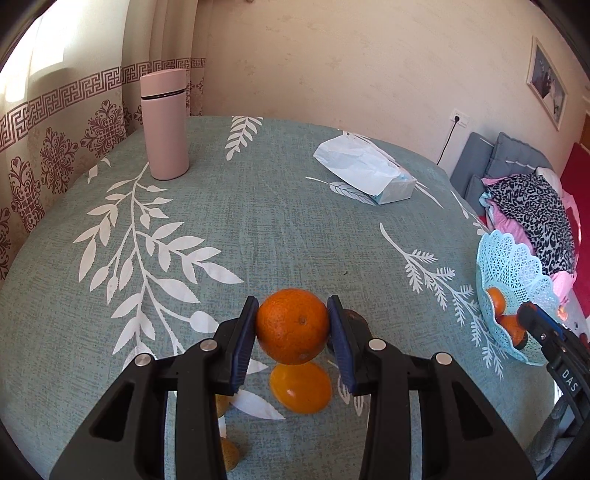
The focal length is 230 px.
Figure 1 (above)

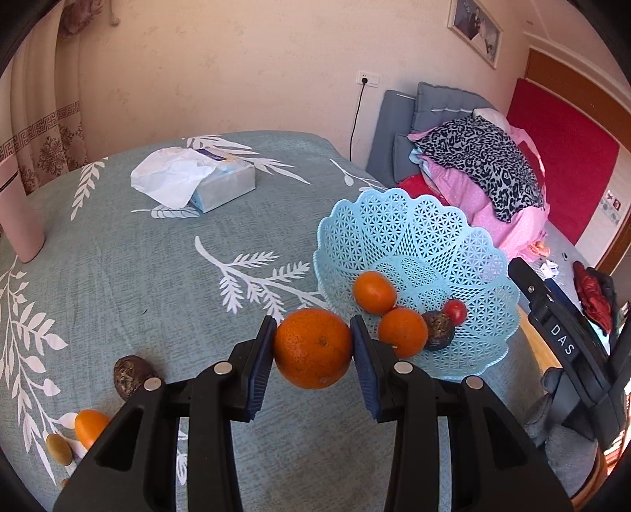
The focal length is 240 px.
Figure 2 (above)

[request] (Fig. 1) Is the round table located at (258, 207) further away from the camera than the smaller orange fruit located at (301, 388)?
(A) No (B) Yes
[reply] B
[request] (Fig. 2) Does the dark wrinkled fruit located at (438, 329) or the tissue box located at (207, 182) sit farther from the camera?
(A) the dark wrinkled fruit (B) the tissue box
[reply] B
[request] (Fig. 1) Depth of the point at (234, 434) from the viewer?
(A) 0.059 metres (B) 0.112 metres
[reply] B
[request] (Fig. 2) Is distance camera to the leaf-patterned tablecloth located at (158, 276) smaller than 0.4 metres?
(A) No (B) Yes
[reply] B
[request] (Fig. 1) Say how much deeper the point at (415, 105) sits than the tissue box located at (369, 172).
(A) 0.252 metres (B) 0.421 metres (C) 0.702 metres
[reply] C
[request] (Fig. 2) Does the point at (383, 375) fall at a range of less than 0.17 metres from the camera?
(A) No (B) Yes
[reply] B
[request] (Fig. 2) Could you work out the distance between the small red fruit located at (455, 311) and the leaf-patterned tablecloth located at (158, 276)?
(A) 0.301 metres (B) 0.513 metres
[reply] A
